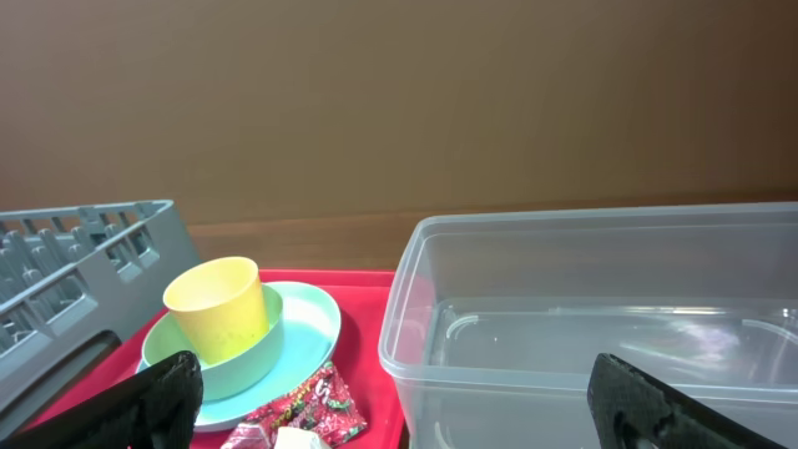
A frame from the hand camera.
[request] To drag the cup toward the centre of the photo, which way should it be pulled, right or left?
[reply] right
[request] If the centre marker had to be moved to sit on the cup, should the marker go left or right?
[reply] left
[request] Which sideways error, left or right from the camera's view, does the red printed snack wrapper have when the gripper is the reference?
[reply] left
